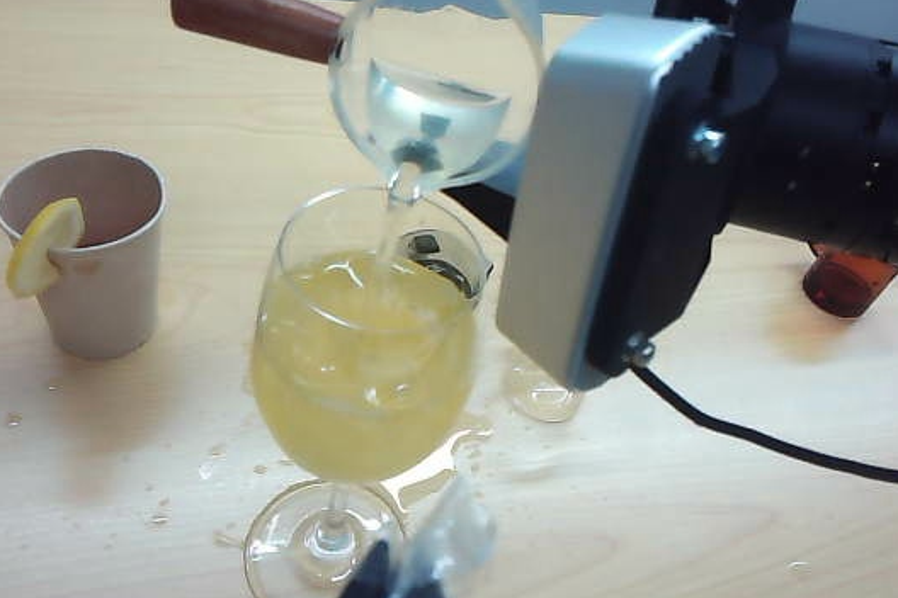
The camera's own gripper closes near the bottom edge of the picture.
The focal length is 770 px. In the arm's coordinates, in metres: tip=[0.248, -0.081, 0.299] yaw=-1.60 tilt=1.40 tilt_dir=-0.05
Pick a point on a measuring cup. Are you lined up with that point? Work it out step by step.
Measuring cup: pixel (422, 60)
Where the gripper would land if lowered vertically: below the picture
Error right in the picture ≈ -0.006 m
Error up in the picture ≈ 0.150 m
Picture right, in the arm's axes = (cos(yaw), sin(yaw)) = (cos(-1.60), sin(-1.60)) = (-0.029, -1.000)
Picture up, in the arm's axes = (-sin(yaw), cos(yaw)) = (1.000, -0.029)
Move = error right × picture right + error up × picture up = -0.006 × (-0.029, -1.000) + 0.150 × (1.000, -0.029) = (0.150, 0.002) m
Target = tip + move = (0.248, -0.081) + (0.150, 0.002) = (0.398, -0.079) m
Length of the move = √(0.150² + 0.002²) = 0.150 m
Lined up (within 0.02 m)? 0.150 ≥ 0.02, so no
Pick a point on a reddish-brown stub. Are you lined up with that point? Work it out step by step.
Reddish-brown stub: pixel (254, 11)
Where the gripper would land if lowered vertically: below the picture
Error right in the picture ≈ -0.055 m
Error up in the picture ≈ 0.161 m
Picture right, in the arm's axes = (cos(yaw), sin(yaw)) = (cos(-1.60), sin(-1.60)) = (-0.029, -1.000)
Picture up, in the arm's axes = (-sin(yaw), cos(yaw)) = (1.000, -0.029)
Move = error right × picture right + error up × picture up = -0.055 × (-0.029, -1.000) + 0.161 × (1.000, -0.029) = (0.163, 0.050) m
Target = tip + move = (0.248, -0.081) + (0.163, 0.050) = (0.411, -0.031) m
Length of the move = √(0.163² + 0.050²) = 0.170 m
Lined up (within 0.02 m)? 0.170 ≥ 0.02, so no
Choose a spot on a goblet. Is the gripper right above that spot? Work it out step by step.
Goblet: pixel (364, 364)
Where the gripper would land if lowered vertically: below the picture
Error right in the picture ≈ -0.012 m
Error up in the picture ≈ 0.117 m
Picture right, in the arm's axes = (cos(yaw), sin(yaw)) = (cos(-1.60), sin(-1.60)) = (-0.029, -1.000)
Picture up, in the arm's axes = (-sin(yaw), cos(yaw)) = (1.000, -0.029)
Move = error right × picture right + error up × picture up = -0.012 × (-0.029, -1.000) + 0.117 × (1.000, -0.029) = (0.117, 0.009) m
Target = tip + move = (0.248, -0.081) + (0.117, 0.009) = (0.365, -0.072) m
Length of the move = √(0.117² + 0.009²) = 0.117 m
Lined up (within 0.02 m)? 0.117 ≥ 0.02, so no
